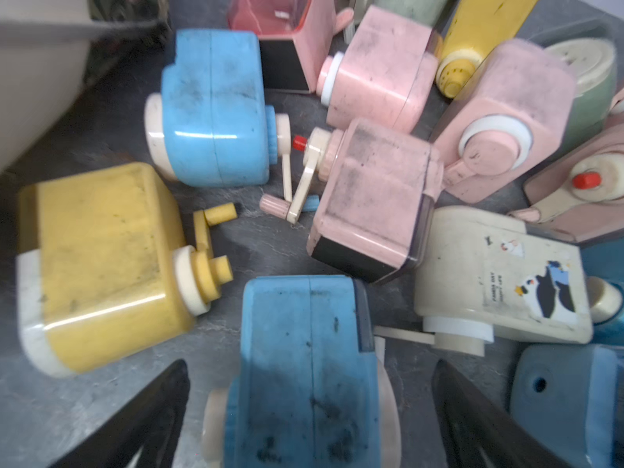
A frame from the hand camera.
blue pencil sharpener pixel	305,323
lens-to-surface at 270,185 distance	19.2 centimeters
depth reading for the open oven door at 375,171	open oven door not visible
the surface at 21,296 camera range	10.8 centimeters
